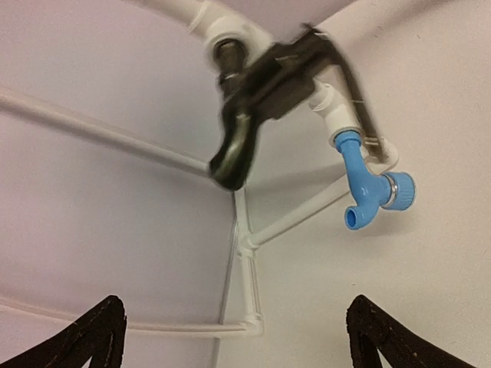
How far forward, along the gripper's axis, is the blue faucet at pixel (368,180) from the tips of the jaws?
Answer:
Looks like 0.121 m.
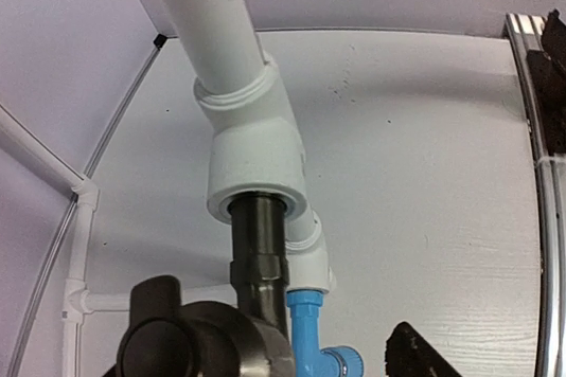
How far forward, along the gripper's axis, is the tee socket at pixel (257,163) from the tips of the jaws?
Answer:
Looks like 0.047 m.
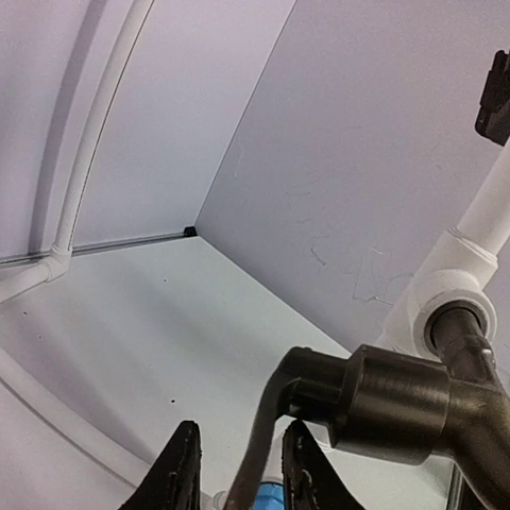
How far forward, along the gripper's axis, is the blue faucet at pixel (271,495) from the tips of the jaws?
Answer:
Looks like 0.034 m.
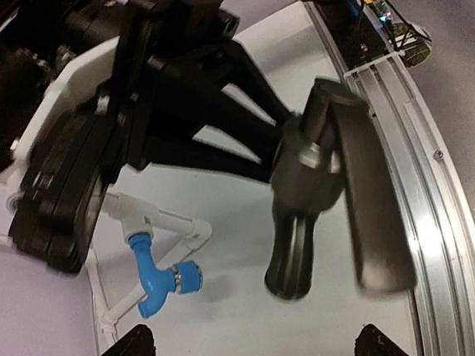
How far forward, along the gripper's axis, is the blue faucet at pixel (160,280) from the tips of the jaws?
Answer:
Looks like 0.157 m.
